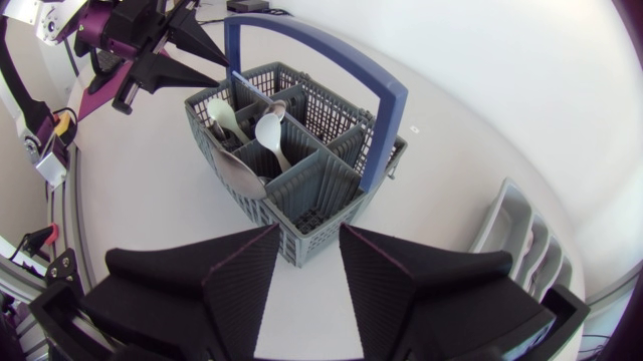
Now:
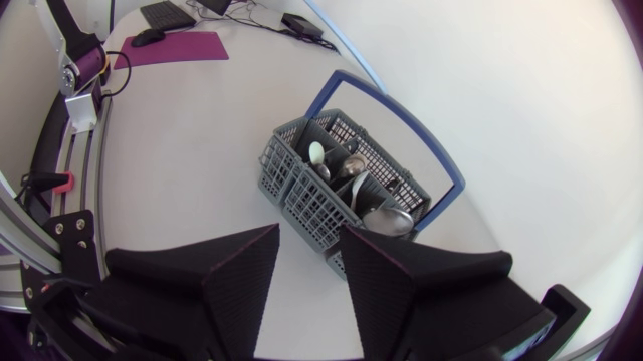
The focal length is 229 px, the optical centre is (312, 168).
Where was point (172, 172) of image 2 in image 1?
[132, 190]
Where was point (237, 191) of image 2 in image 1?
[189, 185]
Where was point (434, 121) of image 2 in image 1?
[408, 43]
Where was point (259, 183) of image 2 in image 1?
[208, 169]
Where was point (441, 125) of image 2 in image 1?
[417, 44]
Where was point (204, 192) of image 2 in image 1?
[160, 197]
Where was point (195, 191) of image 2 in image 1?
[152, 199]
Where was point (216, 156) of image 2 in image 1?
[167, 159]
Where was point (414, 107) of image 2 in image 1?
[382, 37]
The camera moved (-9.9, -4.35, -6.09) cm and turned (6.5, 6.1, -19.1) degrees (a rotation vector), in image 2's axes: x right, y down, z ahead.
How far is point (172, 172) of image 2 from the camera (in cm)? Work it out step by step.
Same point in image 1: (132, 190)
Lens distortion: too large to triangulate
Depth ≈ 31.2 cm
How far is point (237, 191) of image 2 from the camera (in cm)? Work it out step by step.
Same point in image 1: (189, 185)
Lens distortion: too large to triangulate
Depth ≈ 34.3 cm
